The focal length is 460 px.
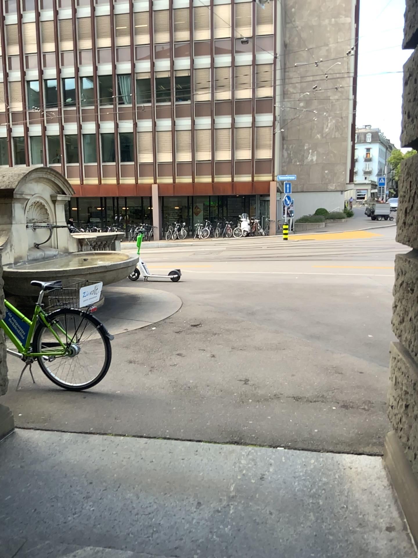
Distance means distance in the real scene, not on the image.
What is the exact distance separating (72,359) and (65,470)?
199 centimetres

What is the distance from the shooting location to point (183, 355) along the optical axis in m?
4.74

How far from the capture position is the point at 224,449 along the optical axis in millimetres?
2875

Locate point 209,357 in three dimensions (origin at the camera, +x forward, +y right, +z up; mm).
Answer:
(4656, 9, -852)

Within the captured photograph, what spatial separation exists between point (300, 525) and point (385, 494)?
0.54 metres

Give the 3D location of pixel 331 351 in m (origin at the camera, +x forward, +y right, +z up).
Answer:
(4.80, 1.28, -0.81)

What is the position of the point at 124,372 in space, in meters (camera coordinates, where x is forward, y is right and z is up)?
(4.25, -0.77, -0.92)

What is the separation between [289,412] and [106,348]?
1.61 meters

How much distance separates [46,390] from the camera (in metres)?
3.79

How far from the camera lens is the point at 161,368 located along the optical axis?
4.36 metres

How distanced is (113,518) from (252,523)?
0.66m

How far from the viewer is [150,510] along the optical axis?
2266 mm

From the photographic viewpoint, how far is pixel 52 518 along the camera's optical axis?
7.23ft

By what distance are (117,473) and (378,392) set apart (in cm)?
217

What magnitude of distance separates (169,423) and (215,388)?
0.71m

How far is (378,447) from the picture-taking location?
9.43 ft

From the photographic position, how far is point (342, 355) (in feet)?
15.2

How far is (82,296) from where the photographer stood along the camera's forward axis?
3.72 m
